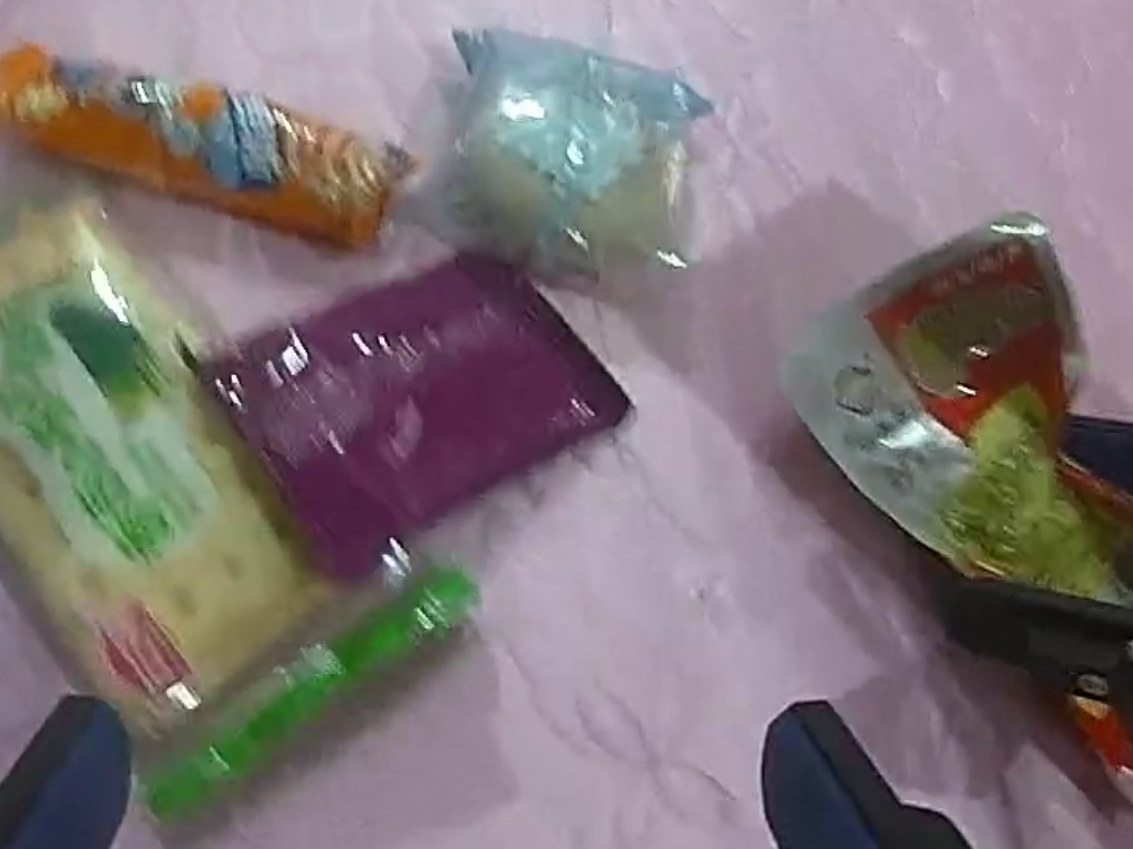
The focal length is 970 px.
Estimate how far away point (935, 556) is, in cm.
19.8
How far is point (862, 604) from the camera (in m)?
0.192
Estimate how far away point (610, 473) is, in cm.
19.9
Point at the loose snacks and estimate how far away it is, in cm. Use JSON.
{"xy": [268, 350], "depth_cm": 18.7}
